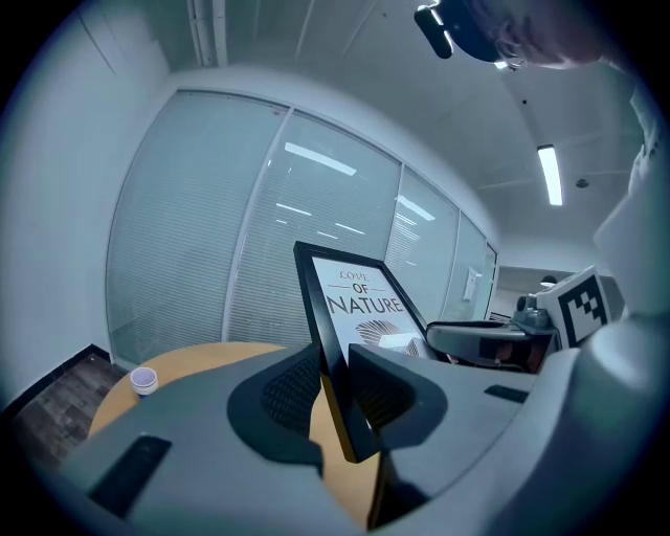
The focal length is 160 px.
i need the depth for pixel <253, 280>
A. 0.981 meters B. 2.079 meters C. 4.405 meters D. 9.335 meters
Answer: A
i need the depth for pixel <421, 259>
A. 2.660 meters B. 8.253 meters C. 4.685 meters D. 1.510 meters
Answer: D
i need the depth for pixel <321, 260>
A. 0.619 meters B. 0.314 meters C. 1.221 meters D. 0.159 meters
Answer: D
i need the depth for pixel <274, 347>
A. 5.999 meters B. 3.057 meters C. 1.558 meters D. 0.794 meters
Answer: D
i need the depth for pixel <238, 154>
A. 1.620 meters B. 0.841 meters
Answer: B
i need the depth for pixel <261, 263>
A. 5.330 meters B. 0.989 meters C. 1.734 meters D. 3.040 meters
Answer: B
